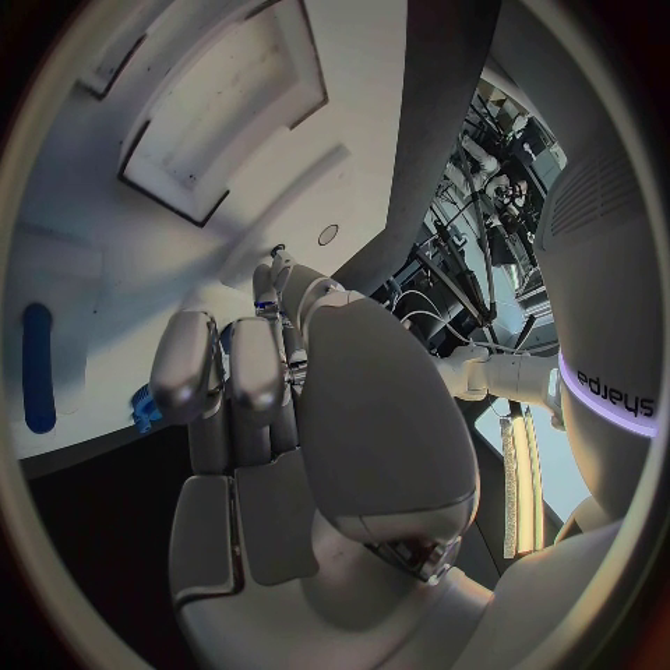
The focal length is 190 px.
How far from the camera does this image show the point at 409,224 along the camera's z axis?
31.3cm

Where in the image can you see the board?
[112,321]

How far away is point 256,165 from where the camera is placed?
7.5 centimetres

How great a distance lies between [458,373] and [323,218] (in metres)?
0.416

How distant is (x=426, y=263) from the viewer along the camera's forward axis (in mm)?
582

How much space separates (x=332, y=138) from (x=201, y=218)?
0.268 feet

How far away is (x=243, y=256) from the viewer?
0.114 metres

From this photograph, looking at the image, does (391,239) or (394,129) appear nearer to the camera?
(394,129)

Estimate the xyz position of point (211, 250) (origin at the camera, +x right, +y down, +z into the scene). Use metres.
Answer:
(-0.072, -0.041, 0.097)

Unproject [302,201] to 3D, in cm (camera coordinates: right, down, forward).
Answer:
(-1.8, -6.9, 11.1)

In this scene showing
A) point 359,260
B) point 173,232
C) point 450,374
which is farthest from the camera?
point 450,374

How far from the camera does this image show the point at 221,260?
0.109 m

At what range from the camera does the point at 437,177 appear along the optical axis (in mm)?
219

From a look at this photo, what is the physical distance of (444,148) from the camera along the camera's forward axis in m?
0.162

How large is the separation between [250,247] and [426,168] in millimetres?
221

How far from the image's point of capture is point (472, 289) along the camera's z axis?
579 millimetres

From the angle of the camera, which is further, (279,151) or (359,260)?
(359,260)

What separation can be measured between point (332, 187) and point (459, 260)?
69.2 centimetres
